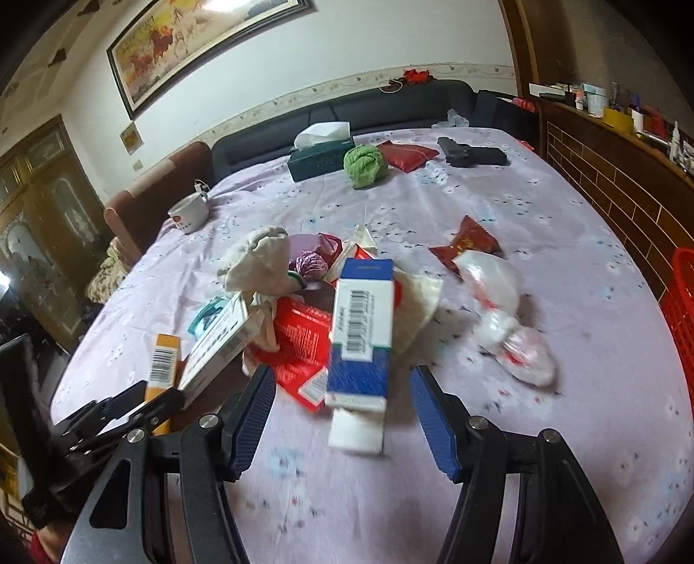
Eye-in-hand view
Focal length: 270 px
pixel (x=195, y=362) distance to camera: 18.6 cm
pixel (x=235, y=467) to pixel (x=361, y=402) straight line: 8.9 cm
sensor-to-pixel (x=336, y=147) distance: 46.4 cm
